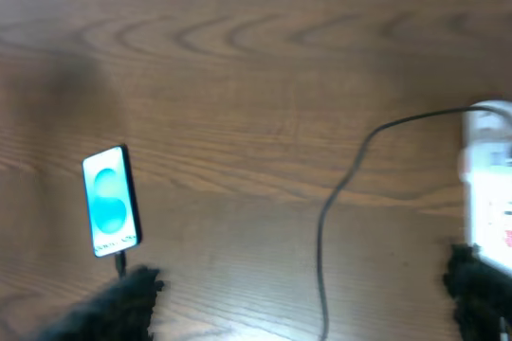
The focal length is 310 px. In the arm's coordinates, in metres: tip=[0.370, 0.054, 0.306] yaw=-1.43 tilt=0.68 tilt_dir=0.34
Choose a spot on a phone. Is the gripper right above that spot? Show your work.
Phone: pixel (116, 232)
Going straight down, the gripper lands at: (328, 253)
Error right in the picture: about -0.306 m
Error up in the picture: about 0.025 m
Picture right, in the arm's axes = (cos(yaw), sin(yaw)) = (cos(-1.43), sin(-1.43)) = (0.140, -0.990)
Picture up, in the arm's axes = (-sin(yaw), cos(yaw)) = (0.990, 0.140)
Move = error right * picture right + error up * picture up = -0.306 * (0.140, -0.990) + 0.025 * (0.990, 0.140) = (-0.018, 0.306) m
New position = tip + move = (0.370, 0.054) + (-0.018, 0.306) = (0.352, 0.360) m
Distance to move = sqrt((-0.018)^2 + 0.306^2) = 0.307 m
Lined up (within 0.02 m)? 0.307 >= 0.02, so no
